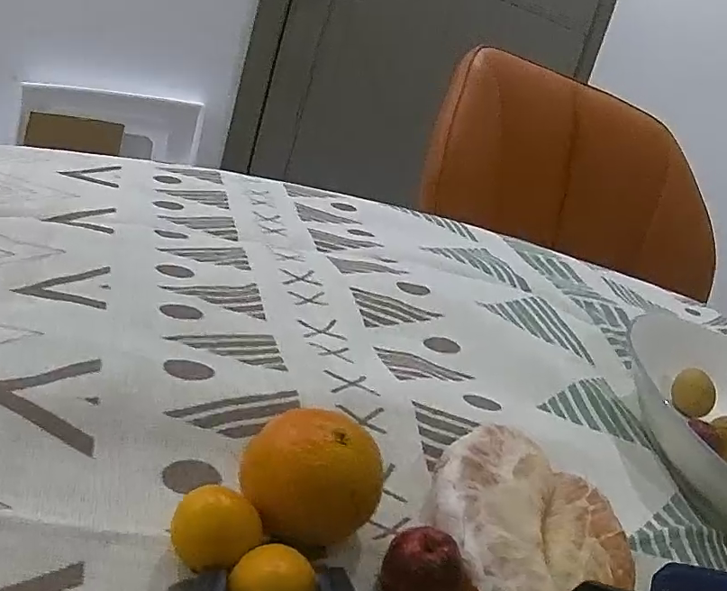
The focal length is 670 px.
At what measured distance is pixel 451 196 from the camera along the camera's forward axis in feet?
2.268

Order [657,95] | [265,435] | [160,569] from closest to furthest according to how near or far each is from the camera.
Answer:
[160,569], [265,435], [657,95]

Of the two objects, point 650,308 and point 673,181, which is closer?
point 650,308

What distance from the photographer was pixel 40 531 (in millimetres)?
155

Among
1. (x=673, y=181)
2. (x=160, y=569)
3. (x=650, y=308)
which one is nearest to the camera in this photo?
(x=160, y=569)

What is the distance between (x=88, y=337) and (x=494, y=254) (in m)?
0.326

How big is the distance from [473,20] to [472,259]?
4.482ft

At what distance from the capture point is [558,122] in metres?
0.804

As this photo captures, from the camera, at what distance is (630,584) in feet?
0.628

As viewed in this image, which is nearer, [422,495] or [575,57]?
[422,495]

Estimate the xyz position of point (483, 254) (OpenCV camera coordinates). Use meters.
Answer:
(0.087, -0.031, 0.483)

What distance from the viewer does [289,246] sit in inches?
14.98

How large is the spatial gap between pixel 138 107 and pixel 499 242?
1.254 metres

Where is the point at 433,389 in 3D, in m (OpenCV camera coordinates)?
(0.029, 0.038, 0.274)

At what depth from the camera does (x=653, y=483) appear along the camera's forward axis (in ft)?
0.887

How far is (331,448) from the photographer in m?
0.178

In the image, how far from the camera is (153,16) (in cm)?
145.5

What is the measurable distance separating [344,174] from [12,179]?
1.386 meters

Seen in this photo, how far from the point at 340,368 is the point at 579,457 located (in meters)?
0.110

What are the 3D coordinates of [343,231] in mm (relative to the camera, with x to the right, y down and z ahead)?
(-12, -41, 430)

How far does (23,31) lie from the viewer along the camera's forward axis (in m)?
1.387

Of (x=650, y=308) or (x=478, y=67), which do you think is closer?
(x=650, y=308)

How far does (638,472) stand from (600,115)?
67.6cm
